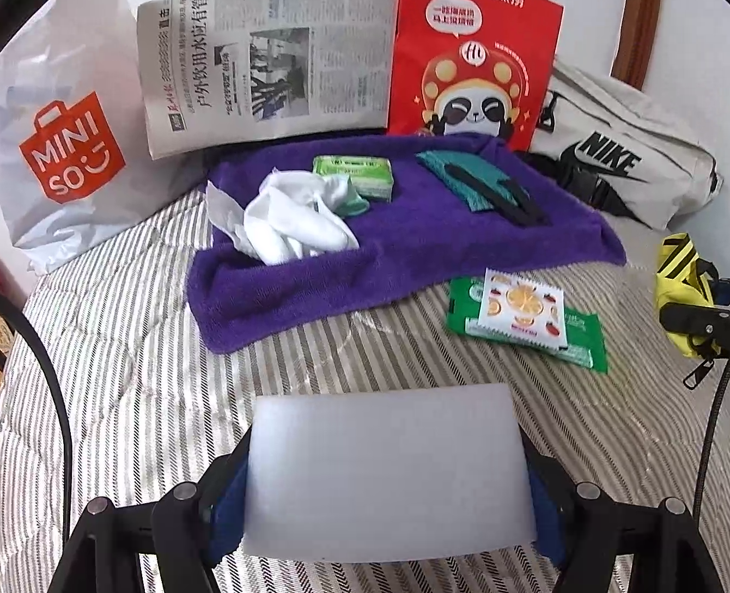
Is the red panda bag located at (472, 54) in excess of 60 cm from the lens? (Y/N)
N.

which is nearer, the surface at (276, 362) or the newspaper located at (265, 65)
The surface at (276, 362).

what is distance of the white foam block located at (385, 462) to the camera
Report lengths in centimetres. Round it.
Roughly 9 cm.

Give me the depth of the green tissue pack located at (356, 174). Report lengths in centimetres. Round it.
Roughly 29 cm.

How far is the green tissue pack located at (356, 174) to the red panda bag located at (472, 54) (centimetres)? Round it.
Roughly 23 cm.

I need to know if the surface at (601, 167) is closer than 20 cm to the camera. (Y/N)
N.

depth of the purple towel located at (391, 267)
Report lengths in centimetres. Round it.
Roughly 20 cm.

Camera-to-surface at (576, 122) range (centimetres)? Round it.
Roughly 36 cm.

